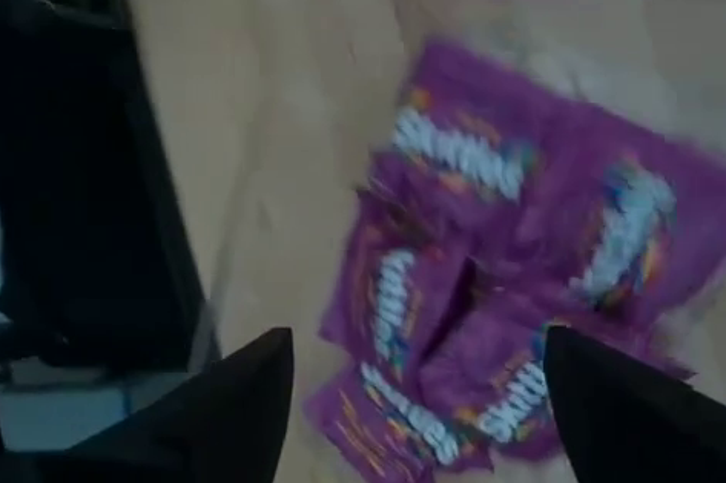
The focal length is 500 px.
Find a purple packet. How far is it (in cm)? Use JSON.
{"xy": [645, 212], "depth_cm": 16.7}
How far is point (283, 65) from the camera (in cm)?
24.4
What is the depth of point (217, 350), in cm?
29.1
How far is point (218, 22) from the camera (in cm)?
25.6
